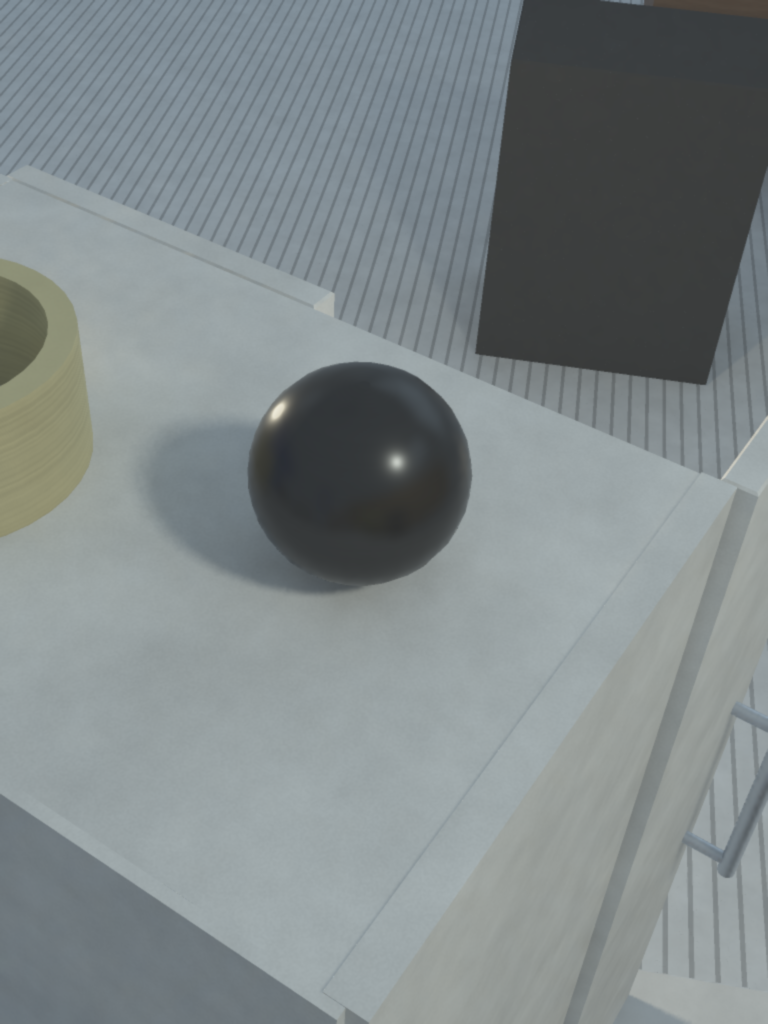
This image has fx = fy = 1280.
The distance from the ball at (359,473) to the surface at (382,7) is 396.1 cm.
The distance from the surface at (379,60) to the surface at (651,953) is 277.9 cm.
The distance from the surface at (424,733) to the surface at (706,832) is 162.3 cm.
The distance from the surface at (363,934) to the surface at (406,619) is 10.3 cm.
